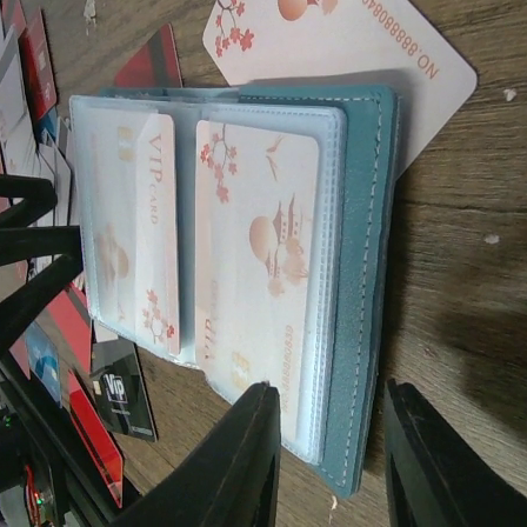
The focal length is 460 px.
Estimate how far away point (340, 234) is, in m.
0.11
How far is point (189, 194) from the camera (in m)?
0.15
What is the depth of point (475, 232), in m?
0.09
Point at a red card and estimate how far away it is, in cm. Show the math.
Pixel: (34, 47)
Edges: (29, 22), (45, 115)
Apparent size = sqrt((45 - 29)**2 + (115 - 22)**2) = 94 px
Real size ~ 5.4 cm
Depth = focal length * real size / apparent size = 460 * 5.4 / 94 = 26.4 cm
